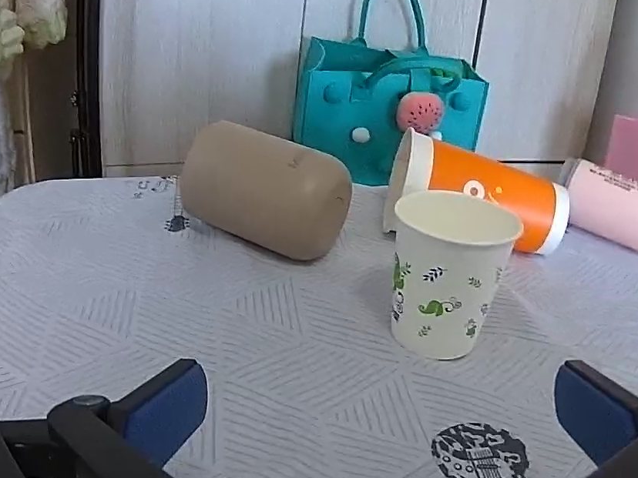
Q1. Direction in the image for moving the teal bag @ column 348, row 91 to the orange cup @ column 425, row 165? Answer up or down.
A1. Down.

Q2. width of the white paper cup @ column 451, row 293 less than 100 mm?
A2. Yes.

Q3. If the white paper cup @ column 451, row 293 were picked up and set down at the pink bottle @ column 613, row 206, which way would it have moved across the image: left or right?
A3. Right.

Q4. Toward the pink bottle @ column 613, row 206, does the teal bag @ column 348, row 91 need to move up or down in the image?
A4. Down.

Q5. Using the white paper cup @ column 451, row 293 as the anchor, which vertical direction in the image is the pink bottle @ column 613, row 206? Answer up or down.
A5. Up.

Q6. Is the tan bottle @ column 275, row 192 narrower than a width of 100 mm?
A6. Yes.

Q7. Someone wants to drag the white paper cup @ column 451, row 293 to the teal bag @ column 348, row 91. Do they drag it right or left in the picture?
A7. Left.

